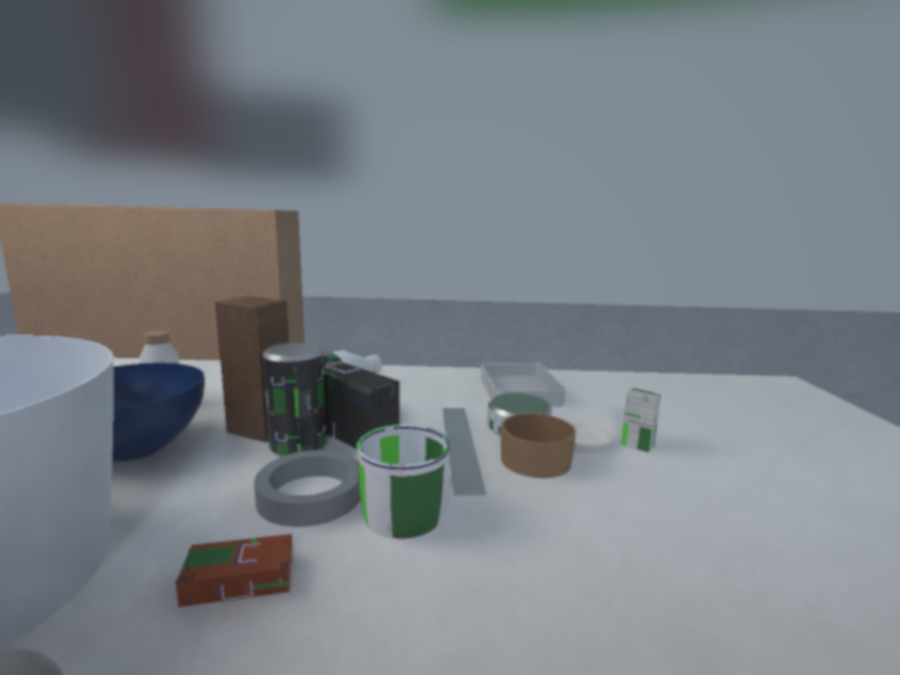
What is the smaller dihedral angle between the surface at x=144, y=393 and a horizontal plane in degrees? About 62 deg.
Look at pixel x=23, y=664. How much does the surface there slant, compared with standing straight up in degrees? About 54 deg.
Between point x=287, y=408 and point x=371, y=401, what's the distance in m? About 0.093 m.
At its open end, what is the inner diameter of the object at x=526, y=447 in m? About 0.078 m.
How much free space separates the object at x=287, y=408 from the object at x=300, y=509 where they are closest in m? About 0.029 m.
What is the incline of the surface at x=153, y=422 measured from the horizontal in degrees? About 73 deg.
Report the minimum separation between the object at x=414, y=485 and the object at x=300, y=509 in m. About 0.008 m.
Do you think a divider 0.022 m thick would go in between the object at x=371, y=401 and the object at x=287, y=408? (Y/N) N.
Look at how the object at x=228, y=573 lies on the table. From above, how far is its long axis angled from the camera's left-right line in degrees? About 13 deg.
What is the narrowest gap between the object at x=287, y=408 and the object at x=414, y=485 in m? About 0.118 m.
